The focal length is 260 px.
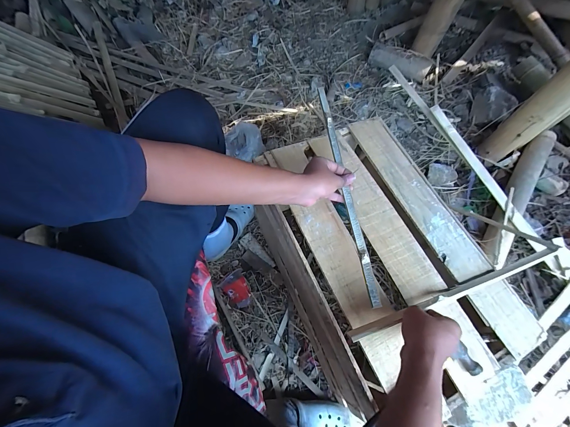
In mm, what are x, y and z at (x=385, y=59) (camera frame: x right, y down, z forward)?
(439, -670, 1127)

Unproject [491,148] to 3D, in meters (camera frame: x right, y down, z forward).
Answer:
(0.740, -0.233, 0.927)

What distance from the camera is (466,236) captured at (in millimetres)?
567

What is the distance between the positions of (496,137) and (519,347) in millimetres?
733

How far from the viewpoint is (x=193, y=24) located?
119.0cm

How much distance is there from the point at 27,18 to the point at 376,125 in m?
1.334

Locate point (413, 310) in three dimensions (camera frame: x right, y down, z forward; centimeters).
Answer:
(19.7, 14.9, 39.9)

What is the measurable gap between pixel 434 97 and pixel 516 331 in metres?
0.959

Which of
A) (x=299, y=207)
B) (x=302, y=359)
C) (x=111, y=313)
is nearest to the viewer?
(x=111, y=313)

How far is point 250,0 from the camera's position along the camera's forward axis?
50.12 inches

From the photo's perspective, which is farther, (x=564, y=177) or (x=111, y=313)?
(x=564, y=177)

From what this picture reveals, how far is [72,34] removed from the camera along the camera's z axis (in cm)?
100.6

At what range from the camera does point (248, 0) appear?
126.9 centimetres

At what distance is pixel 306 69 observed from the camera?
1.188 metres

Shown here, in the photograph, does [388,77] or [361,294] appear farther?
[388,77]

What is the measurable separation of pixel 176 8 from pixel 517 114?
1.432m

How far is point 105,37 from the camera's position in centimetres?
105.2

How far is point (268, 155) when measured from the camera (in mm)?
606

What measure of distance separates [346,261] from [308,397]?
448 millimetres

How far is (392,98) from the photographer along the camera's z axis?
1.106 m

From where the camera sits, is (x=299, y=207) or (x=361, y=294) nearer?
(x=361, y=294)

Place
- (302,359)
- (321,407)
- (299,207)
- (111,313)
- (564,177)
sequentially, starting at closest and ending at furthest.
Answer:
(111,313), (299,207), (321,407), (302,359), (564,177)

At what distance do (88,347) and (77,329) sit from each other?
0.021 meters
